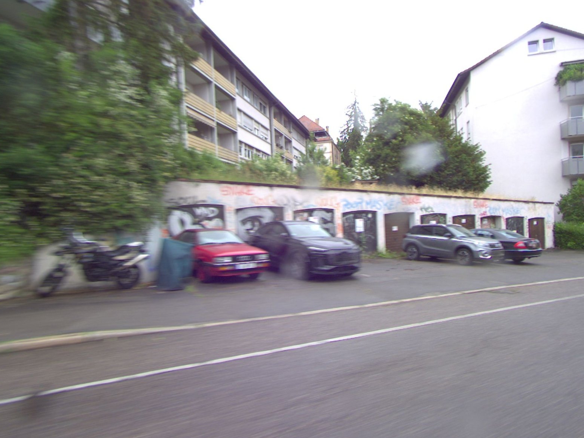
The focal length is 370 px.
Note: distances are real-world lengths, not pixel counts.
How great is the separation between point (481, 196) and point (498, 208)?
192 cm

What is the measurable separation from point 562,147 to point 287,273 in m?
29.3

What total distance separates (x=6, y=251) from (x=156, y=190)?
4990mm

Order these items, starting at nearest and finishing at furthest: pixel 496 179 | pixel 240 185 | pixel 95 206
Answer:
pixel 95 206, pixel 240 185, pixel 496 179

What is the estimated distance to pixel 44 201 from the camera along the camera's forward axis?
7787mm

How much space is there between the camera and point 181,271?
864 cm

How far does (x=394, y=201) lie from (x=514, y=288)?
9224 millimetres

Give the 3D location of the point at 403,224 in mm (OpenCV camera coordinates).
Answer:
(5816, 282, 19259)

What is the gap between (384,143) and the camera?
26.0 m

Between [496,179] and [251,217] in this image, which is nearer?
[251,217]

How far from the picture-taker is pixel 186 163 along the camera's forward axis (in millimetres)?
16392

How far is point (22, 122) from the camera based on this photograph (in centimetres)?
740

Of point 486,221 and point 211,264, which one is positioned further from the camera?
point 486,221

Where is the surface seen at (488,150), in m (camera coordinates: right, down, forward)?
(16.20, -5.43, 30.71)

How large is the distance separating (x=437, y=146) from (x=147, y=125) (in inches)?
896

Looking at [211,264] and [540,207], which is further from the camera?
[540,207]

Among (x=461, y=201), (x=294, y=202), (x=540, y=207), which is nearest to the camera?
(x=294, y=202)

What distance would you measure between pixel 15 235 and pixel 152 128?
378cm

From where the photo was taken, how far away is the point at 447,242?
15.2 m

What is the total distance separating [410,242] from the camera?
16800 millimetres

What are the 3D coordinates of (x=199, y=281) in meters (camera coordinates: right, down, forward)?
(-2.34, 1.52, 9.26)

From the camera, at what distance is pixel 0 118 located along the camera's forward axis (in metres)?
7.34

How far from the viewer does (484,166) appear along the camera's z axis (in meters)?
30.9
